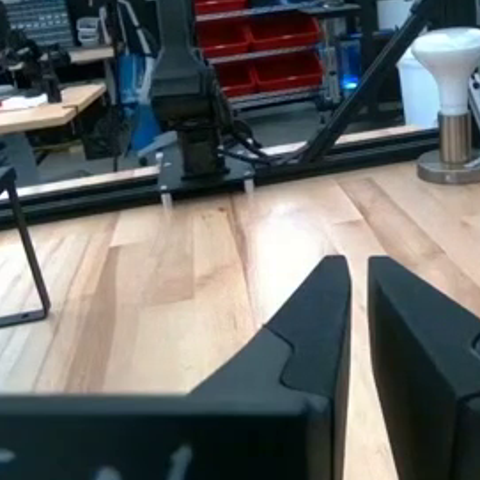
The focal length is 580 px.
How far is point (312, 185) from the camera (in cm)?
74.8
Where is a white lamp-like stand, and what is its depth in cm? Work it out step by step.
Position in the image: (452, 48)
Endpoints: (452, 29), (454, 183)
Size in pixels = √((454 - 452)² + (183 - 29)²) = 154 px
True size ≈ 18.2 cm
Distance = focal length × true size / size in pixels = 580 × 18.2 / 154 = 68.5 cm
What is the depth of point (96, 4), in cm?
340.1
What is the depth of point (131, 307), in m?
0.503
